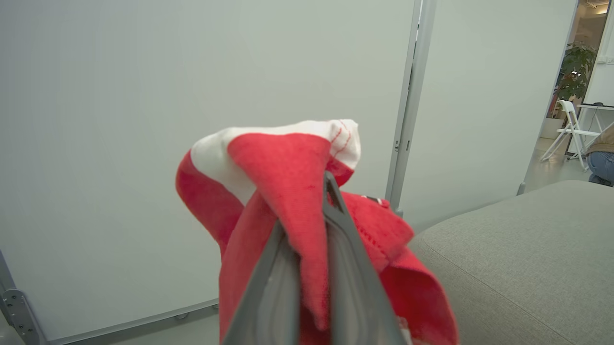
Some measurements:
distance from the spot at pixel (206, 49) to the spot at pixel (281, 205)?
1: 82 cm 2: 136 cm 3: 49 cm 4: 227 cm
3
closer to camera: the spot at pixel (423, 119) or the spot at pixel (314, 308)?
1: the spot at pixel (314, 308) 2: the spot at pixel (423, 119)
1
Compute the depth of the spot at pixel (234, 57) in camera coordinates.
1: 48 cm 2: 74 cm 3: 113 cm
1
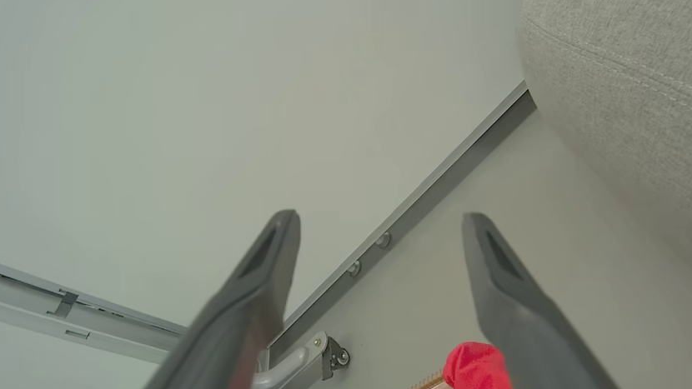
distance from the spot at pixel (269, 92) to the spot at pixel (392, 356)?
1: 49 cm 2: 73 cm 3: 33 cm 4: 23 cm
1
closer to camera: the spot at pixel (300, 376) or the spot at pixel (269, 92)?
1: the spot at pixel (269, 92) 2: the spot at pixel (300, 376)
1
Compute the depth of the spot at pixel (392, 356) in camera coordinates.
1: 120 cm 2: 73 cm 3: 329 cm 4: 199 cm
2
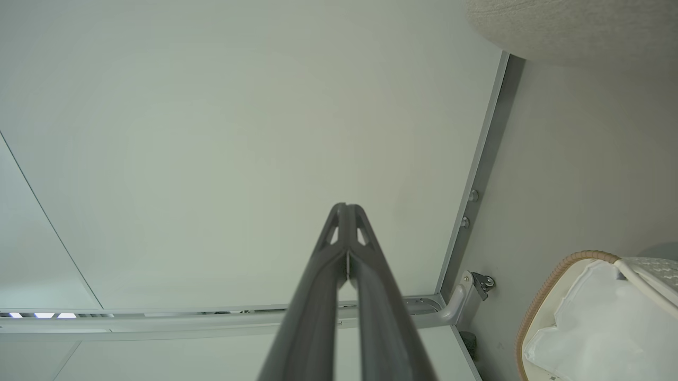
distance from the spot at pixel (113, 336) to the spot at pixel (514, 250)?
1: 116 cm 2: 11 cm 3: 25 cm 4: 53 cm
1
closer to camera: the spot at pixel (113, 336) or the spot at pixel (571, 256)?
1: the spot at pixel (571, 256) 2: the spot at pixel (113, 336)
1
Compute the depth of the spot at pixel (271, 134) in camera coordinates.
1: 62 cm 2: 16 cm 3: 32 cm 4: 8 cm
1
